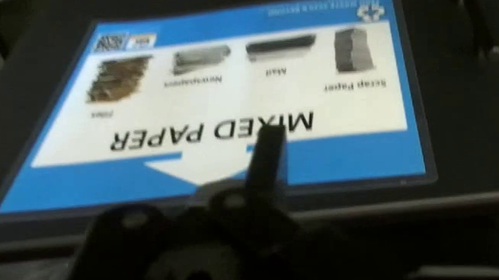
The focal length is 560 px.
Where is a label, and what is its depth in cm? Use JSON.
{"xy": [186, 80], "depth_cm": 44.7}
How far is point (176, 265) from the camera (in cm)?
10.9
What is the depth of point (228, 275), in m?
0.115
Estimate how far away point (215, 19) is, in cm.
51.3
